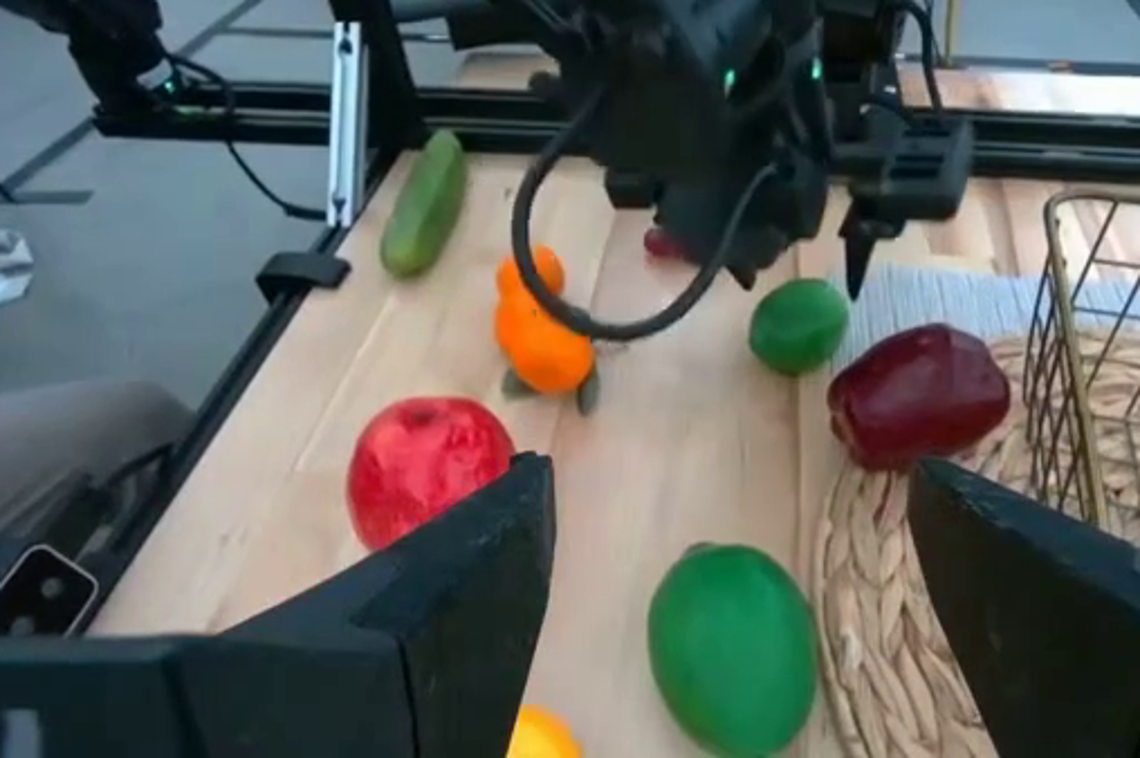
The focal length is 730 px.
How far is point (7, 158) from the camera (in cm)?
218.9
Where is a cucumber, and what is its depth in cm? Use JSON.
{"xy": [434, 193], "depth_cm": 52.8}
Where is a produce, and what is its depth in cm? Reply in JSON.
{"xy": [916, 398], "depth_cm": 34.7}
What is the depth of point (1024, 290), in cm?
48.6
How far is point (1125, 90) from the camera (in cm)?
65.2
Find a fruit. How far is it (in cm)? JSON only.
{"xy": [732, 624], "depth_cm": 27.6}
